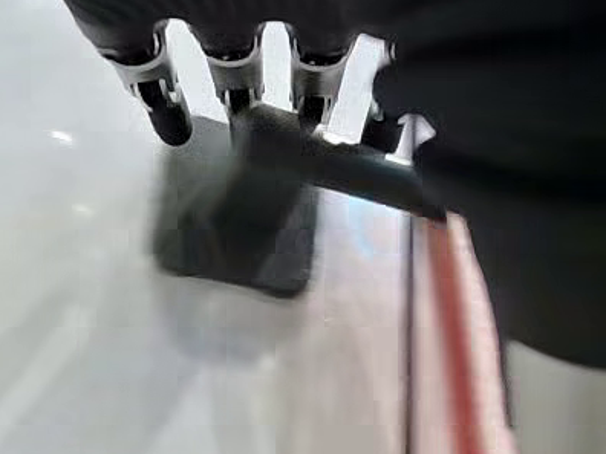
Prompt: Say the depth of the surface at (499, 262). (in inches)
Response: 2.5 inches

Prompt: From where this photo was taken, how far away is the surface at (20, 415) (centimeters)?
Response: 15.6 centimeters

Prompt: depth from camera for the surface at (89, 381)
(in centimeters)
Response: 16.6 centimeters

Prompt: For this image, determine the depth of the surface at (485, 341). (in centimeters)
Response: 22.2 centimeters

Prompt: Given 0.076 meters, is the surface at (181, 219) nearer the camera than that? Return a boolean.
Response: False

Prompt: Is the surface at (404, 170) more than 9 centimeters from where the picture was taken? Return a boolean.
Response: True

